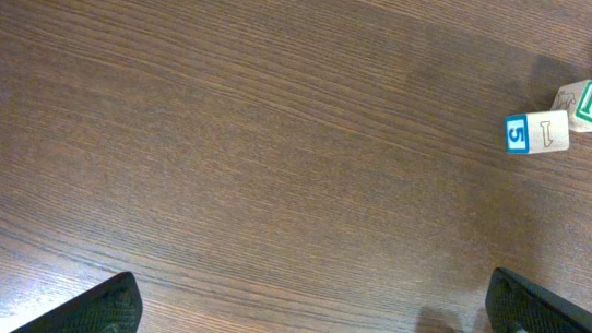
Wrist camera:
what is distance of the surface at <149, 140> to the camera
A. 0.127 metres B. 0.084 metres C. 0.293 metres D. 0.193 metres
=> C. 0.293 metres
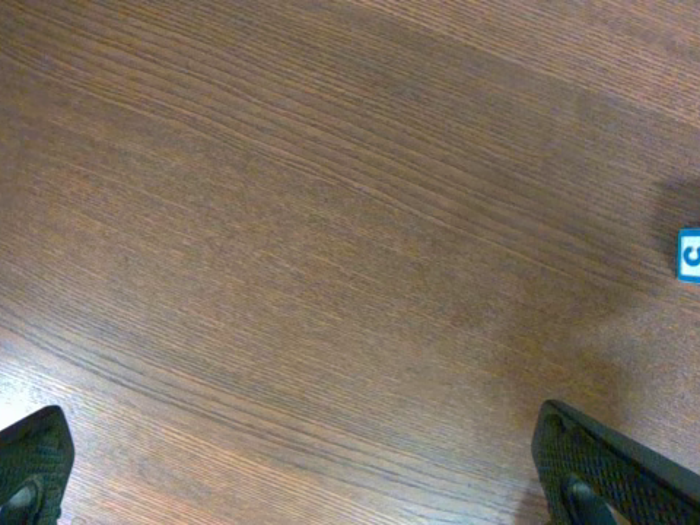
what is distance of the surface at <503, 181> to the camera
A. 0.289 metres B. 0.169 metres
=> A. 0.289 metres
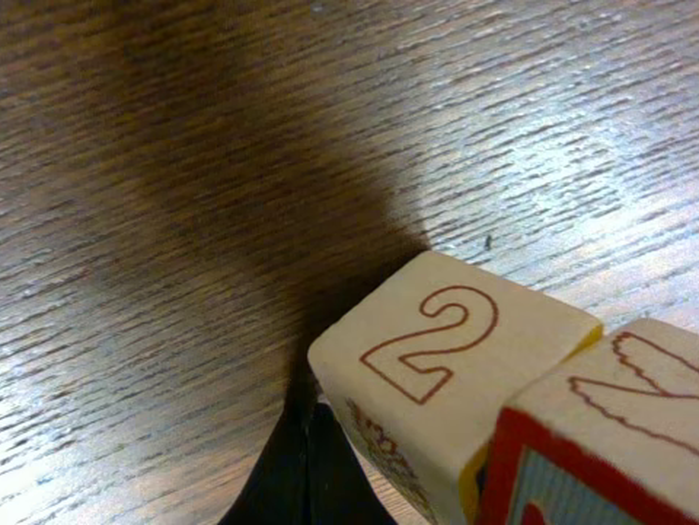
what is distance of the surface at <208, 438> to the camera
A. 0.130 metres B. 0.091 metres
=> B. 0.091 metres
